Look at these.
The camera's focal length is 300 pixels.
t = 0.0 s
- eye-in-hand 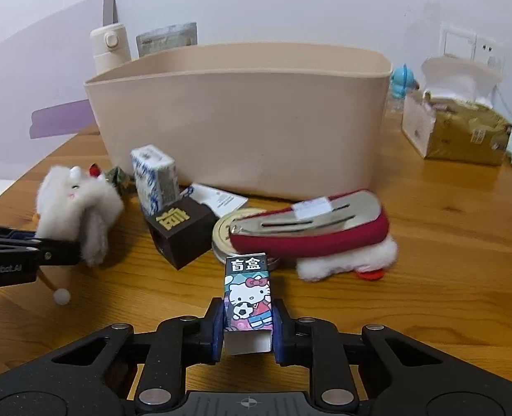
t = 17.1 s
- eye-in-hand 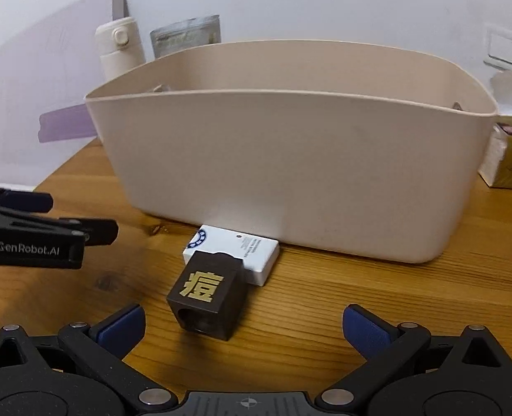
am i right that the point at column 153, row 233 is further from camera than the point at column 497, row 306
yes

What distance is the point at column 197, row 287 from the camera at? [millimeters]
166 mm

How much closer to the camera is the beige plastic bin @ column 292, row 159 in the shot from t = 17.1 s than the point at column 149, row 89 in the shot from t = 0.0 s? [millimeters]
65 mm

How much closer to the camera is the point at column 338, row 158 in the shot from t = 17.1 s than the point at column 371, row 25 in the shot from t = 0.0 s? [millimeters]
406 mm

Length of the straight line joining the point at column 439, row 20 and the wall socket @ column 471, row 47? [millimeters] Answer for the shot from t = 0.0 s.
98 mm

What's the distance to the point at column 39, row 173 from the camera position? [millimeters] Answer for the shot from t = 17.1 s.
869 mm

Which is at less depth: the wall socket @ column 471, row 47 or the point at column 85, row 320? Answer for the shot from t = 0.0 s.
the point at column 85, row 320

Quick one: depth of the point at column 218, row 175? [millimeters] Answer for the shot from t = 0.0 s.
275 mm

